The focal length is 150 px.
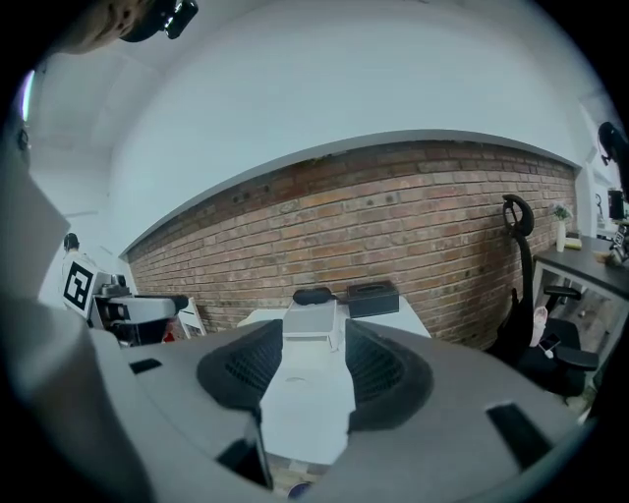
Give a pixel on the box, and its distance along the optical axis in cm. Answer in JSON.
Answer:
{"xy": [314, 322], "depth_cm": 47.5}

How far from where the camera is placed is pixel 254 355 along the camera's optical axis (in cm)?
7.6

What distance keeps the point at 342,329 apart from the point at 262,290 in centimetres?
46.8

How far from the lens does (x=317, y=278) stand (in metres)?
0.694

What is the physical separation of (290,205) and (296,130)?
315 mm

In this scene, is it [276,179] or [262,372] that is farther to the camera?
[276,179]

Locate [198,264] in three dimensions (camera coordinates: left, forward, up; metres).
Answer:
(0.780, 0.852, -0.105)

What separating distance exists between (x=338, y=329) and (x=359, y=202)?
51.2 centimetres

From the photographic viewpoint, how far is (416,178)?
1.729 feet

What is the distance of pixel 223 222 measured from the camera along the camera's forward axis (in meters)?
0.747

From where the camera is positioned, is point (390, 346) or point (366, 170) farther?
point (366, 170)

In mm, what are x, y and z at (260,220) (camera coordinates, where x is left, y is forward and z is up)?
(260, 699, 141)

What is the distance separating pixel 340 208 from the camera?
61.8 cm

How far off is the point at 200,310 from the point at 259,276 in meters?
0.693

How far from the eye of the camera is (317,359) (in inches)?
15.72

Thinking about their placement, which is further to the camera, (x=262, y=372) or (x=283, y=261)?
(x=283, y=261)

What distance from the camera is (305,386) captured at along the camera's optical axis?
0.312 meters

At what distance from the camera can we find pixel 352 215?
613 mm
